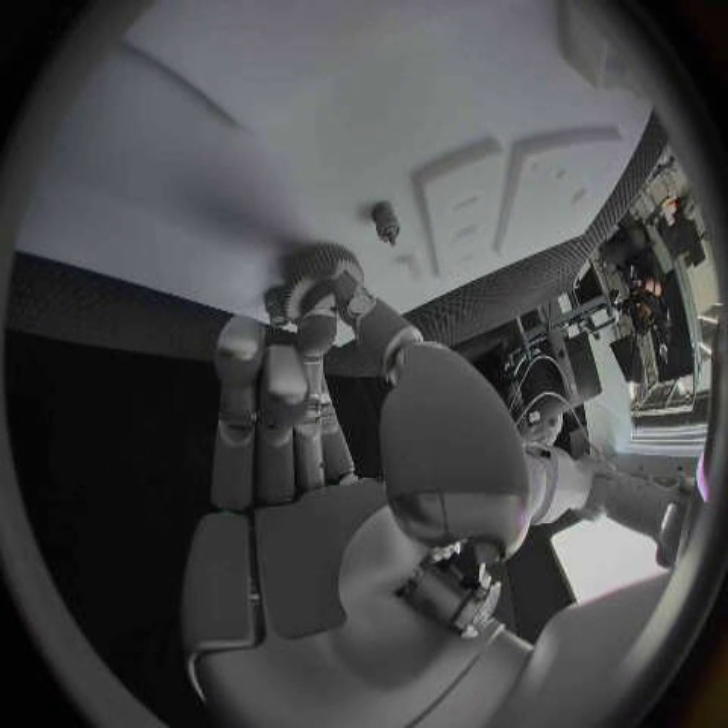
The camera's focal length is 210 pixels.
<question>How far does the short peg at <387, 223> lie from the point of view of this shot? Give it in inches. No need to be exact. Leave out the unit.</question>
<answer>4</answer>
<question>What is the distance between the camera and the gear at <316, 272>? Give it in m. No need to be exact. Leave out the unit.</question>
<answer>0.12</answer>
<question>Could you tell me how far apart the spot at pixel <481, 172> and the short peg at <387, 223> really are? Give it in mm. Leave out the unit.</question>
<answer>64</answer>
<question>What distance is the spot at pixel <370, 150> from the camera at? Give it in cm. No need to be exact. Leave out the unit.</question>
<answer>7</answer>
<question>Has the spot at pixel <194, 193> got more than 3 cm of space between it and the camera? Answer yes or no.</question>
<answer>Yes</answer>
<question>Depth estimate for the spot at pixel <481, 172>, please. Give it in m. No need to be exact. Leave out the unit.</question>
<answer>0.09</answer>
